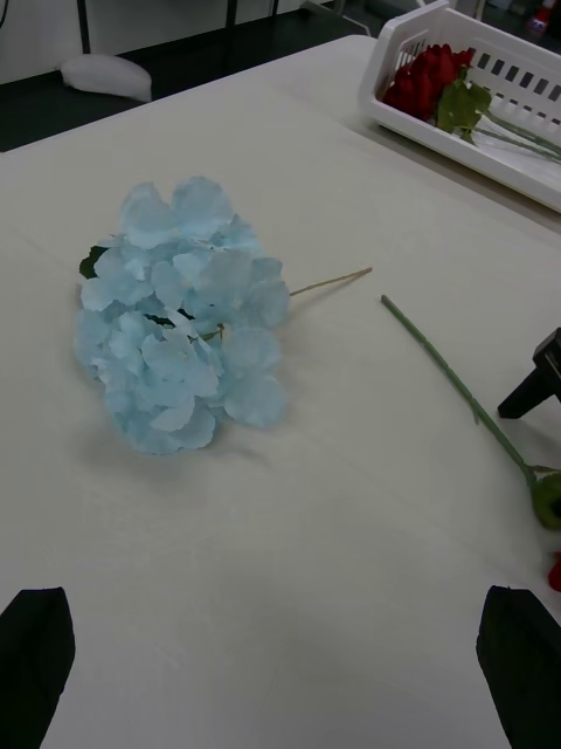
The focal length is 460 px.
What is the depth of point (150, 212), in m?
0.280
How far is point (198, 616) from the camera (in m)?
0.249
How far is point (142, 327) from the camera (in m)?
0.291
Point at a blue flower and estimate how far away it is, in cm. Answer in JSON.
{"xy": [180, 317], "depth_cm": 26.0}
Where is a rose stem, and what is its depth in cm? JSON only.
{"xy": [449, 375], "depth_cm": 39.6}
